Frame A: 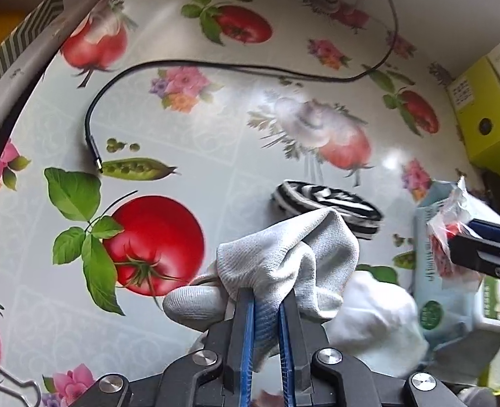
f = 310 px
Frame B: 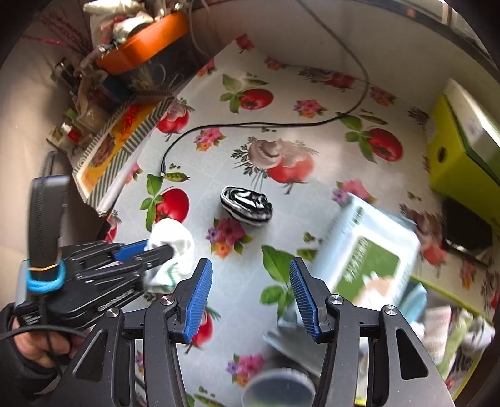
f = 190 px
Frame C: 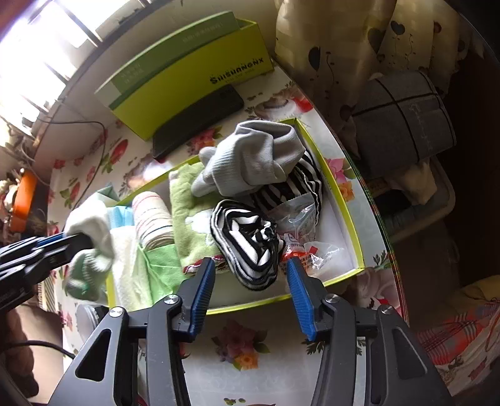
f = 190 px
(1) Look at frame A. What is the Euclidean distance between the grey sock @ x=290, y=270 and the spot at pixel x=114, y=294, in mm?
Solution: 122
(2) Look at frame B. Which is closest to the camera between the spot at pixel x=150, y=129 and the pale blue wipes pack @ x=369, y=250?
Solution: pale blue wipes pack @ x=369, y=250
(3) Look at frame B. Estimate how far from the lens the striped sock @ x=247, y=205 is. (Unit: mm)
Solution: 210
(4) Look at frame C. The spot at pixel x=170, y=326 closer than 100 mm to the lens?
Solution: yes
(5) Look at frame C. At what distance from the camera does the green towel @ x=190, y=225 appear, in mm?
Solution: 163
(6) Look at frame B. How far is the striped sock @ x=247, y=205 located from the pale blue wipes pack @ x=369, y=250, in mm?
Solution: 132
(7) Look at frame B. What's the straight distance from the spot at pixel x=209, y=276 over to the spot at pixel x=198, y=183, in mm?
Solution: 196
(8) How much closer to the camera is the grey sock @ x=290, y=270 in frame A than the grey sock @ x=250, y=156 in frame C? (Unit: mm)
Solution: 31
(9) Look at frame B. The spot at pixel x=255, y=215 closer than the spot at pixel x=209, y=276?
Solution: no
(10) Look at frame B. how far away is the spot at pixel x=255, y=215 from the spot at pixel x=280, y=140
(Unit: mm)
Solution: 140
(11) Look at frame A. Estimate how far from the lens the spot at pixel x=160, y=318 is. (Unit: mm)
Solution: 176
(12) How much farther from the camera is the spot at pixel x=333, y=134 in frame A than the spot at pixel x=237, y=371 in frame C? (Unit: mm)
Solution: 128
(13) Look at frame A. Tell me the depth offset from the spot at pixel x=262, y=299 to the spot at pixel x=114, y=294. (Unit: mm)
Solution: 65
